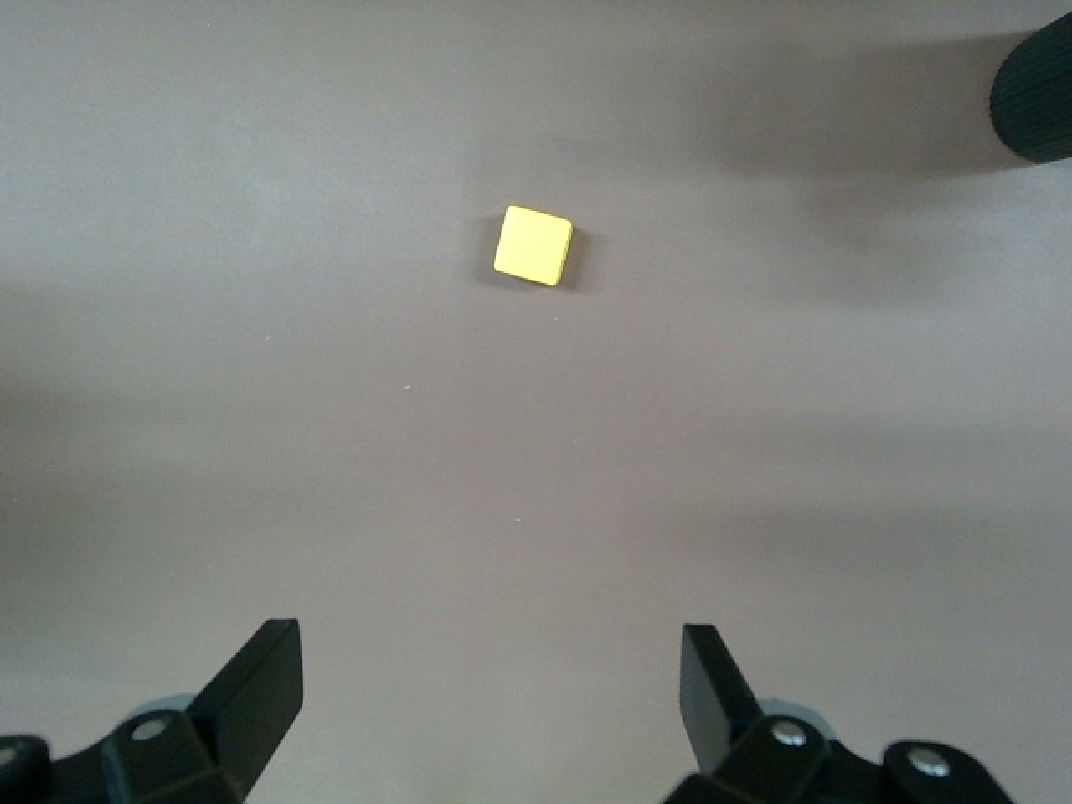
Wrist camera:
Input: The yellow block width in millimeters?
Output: 49mm
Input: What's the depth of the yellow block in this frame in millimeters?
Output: 487mm
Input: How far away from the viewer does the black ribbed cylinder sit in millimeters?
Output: 436mm
